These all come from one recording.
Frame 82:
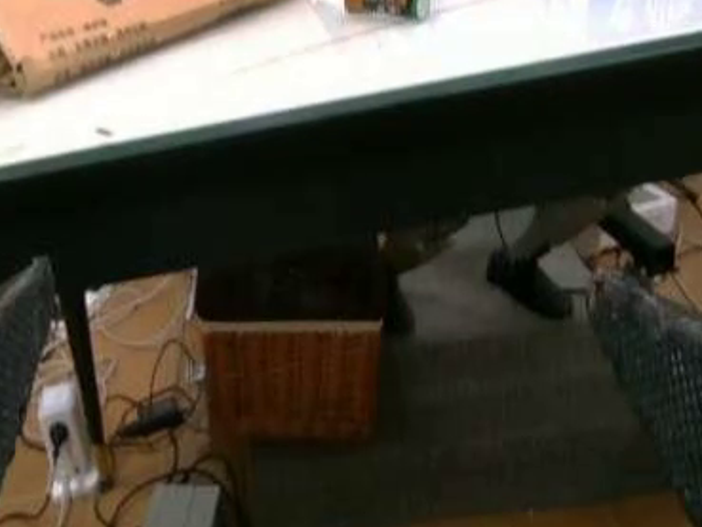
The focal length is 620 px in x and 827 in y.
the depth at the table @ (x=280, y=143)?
~21.1 cm
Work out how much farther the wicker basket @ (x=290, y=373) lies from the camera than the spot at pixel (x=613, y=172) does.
~81.3 cm
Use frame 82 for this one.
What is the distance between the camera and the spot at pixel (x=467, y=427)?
~113.2 cm
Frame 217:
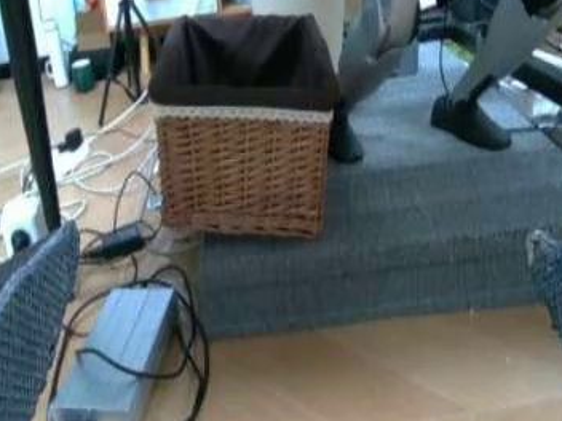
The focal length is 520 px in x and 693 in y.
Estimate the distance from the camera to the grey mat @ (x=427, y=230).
~95.8 cm
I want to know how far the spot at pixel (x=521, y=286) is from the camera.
~96.5 cm
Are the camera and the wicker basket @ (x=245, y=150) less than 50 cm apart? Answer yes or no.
No
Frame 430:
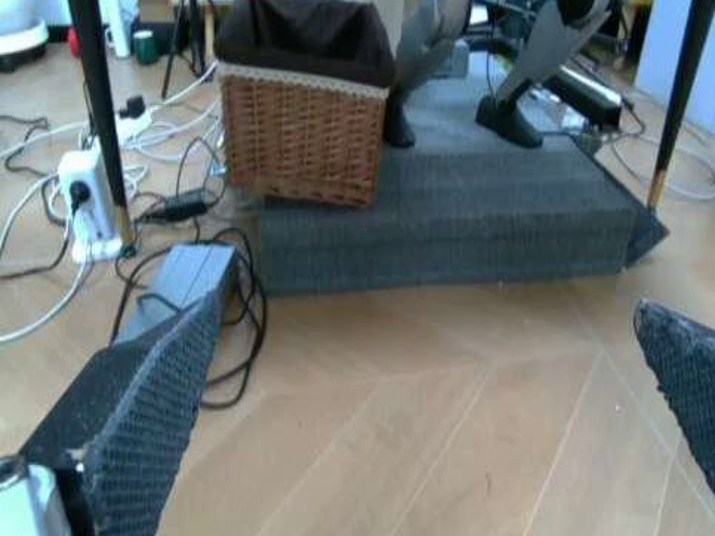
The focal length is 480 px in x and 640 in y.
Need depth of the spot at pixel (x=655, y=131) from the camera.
~162.5 cm
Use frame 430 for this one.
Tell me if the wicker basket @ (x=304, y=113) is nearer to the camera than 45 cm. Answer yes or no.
No
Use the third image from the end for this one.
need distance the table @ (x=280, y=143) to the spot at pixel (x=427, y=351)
~110.7 cm
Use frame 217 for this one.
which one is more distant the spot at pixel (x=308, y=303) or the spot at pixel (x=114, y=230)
The spot at pixel (x=114, y=230)
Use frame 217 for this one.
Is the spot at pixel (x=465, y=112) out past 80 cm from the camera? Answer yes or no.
Yes
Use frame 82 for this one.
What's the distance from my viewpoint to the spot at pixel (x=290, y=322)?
~101.1 cm
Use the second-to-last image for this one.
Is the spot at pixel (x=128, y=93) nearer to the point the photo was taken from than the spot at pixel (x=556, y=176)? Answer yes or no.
No
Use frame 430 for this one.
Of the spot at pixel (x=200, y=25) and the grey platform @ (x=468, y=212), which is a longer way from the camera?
The spot at pixel (x=200, y=25)
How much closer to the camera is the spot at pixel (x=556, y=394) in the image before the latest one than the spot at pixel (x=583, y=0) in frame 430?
16.2 cm
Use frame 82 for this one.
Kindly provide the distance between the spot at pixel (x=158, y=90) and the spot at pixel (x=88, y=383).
~96.1 cm
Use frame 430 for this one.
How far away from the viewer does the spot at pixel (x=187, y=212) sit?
~120.1 cm
